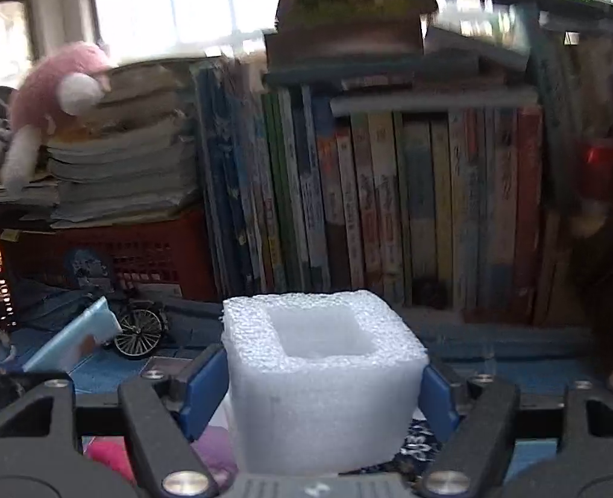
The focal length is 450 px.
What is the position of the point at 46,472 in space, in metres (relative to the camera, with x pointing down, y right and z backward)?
(0.033, -0.039, -0.052)

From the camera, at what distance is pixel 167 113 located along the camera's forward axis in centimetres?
45.2

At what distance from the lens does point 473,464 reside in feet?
0.197

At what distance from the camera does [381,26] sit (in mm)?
407

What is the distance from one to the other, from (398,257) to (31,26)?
0.753 m

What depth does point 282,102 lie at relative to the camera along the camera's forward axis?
1.442ft

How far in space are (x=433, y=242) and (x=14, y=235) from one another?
1.800 ft

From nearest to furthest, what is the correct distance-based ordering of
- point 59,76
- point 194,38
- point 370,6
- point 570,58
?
point 570,58
point 370,6
point 59,76
point 194,38

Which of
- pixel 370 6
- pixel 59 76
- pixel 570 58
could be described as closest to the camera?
pixel 570 58

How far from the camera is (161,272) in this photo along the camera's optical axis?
1.704 feet

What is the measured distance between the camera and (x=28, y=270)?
1.965 ft

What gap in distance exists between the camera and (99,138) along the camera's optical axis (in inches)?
18.30

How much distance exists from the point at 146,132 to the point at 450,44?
0.317 metres

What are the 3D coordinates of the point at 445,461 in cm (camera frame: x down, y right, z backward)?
(3.3, 2.1, -6.2)

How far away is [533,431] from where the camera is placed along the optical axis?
80 millimetres

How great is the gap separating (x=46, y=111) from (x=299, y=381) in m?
0.530

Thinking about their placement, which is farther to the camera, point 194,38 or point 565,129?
point 194,38

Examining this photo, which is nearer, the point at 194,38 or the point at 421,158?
the point at 421,158

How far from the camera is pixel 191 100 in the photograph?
453 millimetres

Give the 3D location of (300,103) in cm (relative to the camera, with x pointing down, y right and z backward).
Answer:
(-14.7, -0.7, -43.8)

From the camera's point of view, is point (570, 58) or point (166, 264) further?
point (166, 264)

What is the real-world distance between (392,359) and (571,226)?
1.207 ft

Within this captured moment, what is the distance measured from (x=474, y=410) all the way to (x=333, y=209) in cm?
41.1
